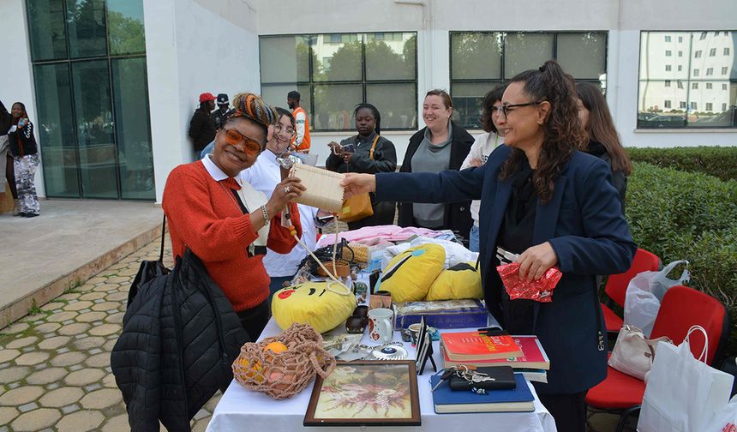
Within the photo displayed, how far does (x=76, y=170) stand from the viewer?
32.8ft

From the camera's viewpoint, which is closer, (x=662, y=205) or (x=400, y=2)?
(x=662, y=205)

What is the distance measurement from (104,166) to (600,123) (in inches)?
363

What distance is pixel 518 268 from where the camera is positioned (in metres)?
1.75

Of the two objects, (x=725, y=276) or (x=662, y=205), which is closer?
(x=725, y=276)

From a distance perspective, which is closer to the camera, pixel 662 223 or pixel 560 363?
pixel 560 363

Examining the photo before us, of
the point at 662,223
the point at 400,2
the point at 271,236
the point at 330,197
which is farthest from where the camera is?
the point at 400,2

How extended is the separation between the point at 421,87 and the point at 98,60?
21.8 feet

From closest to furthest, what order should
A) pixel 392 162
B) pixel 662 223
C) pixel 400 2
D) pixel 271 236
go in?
pixel 271 236 < pixel 662 223 < pixel 392 162 < pixel 400 2

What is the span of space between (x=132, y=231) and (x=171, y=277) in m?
5.94

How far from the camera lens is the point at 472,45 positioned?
12273 millimetres

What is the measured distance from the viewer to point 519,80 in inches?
74.4

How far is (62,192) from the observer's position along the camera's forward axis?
10.1 m

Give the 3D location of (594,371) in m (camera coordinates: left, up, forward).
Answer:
(-0.82, -0.57, 1.94)

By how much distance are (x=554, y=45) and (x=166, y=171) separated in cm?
891

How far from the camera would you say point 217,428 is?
1.62 meters

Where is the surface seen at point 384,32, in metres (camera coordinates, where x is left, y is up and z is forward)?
(-0.36, 4.20, 12.18)

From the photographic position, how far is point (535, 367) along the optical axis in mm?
1735

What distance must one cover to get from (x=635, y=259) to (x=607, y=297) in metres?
0.76

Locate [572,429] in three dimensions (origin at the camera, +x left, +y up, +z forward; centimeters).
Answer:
(-78, -82, 204)

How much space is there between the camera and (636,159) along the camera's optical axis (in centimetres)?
1033

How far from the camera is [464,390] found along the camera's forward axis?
1.63 metres

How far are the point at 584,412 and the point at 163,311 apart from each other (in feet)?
5.41
